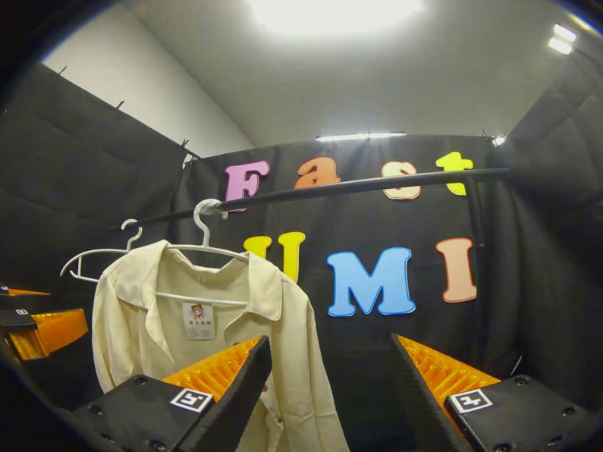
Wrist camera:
Tell me how far into the scene the spot at pixel 334,154 sits, measured from the camera. Report lengths in centimeters.
120.5 cm
The spot at pixel 283,365 and the spot at pixel 423,88: which one is nearer to the camera?
The spot at pixel 283,365
Is the spot at pixel 462,379 nearer the camera than the spot at pixel 391,128, or is it the reverse?
The spot at pixel 462,379
